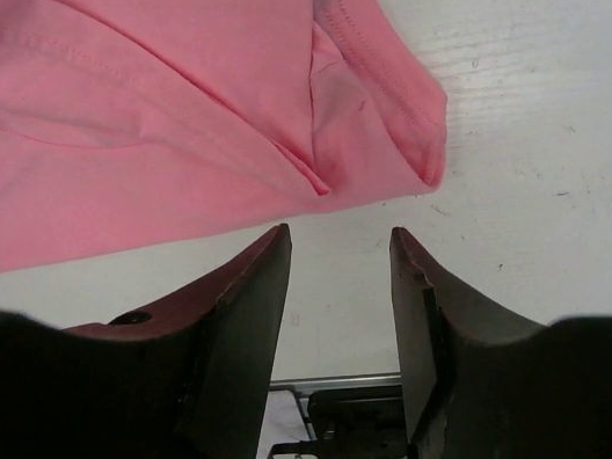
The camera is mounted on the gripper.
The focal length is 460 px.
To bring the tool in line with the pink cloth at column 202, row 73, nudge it left.
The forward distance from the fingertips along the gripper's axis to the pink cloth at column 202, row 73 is 10 cm.
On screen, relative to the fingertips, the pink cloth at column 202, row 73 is higher.
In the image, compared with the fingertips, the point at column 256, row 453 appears lower.
